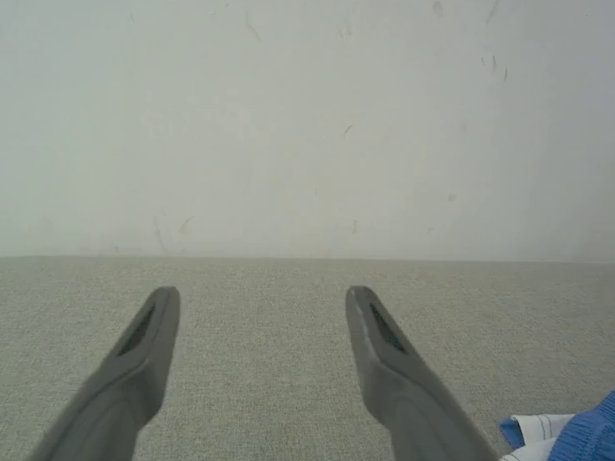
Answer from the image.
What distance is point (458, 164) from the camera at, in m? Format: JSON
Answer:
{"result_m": 0.555}
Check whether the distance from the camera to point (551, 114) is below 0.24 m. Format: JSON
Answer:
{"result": false}
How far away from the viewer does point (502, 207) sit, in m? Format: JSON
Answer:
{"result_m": 0.594}
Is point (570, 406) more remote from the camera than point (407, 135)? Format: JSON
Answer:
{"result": false}
